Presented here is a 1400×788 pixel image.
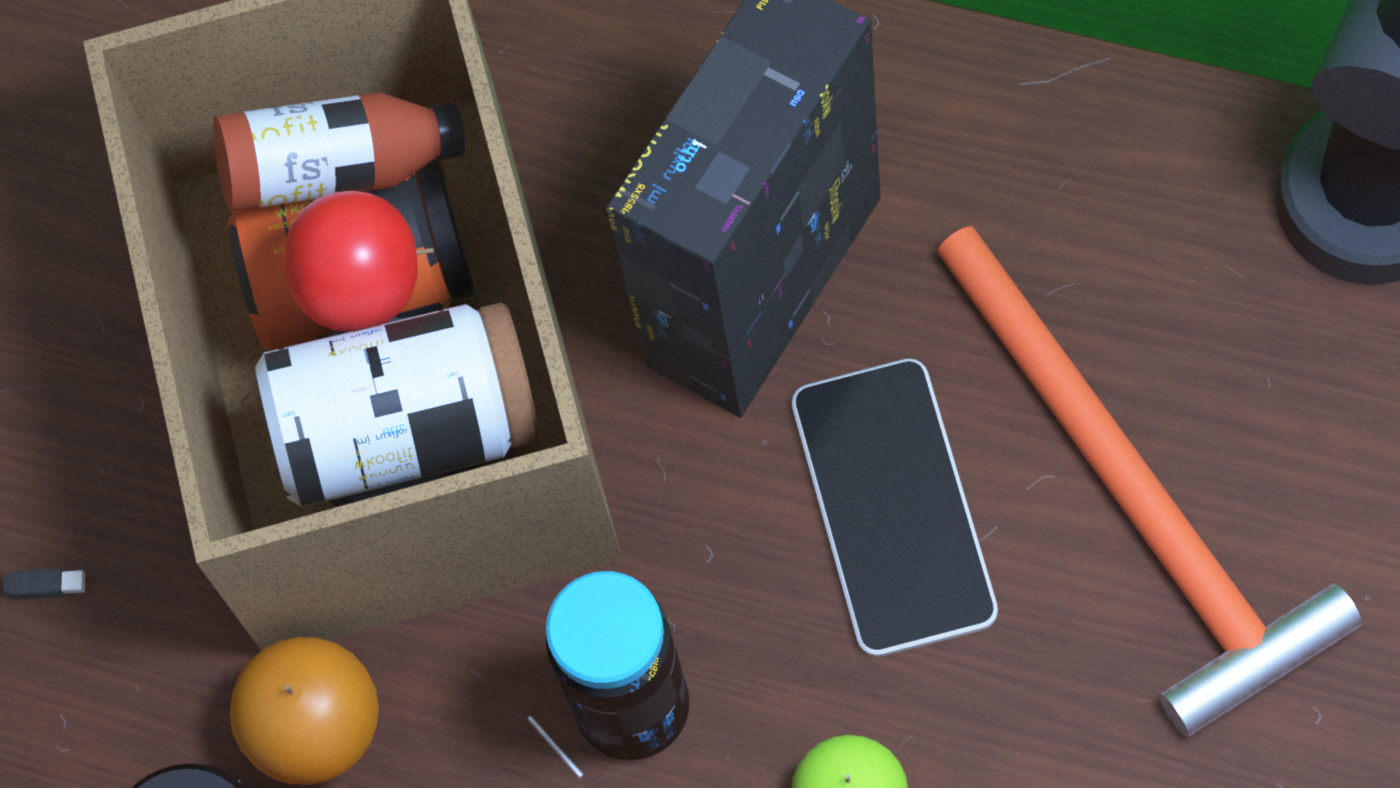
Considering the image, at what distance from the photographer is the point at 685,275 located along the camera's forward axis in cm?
157.1

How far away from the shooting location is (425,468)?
160.3cm

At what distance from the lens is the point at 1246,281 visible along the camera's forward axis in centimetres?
174.1

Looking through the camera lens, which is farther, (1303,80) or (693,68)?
(1303,80)

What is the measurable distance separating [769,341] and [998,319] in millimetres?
127

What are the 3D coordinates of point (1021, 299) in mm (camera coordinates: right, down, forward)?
(176, -52, 1723)

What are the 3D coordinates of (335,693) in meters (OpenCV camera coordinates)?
(-0.189, 0.155, 1.627)

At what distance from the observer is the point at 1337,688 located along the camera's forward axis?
1.656 m

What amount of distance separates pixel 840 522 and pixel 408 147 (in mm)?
307

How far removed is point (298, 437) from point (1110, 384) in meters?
0.453

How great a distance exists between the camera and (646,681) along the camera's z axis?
1.548 m

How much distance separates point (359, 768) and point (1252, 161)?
59.9cm

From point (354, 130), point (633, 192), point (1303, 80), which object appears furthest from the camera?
point (1303, 80)

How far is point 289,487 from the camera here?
1590 millimetres

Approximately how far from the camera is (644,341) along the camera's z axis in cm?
170.9

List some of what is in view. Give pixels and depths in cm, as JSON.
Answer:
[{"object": "hammer", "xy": [1152, 511], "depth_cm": 167.1}]

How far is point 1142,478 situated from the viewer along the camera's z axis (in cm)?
167.8
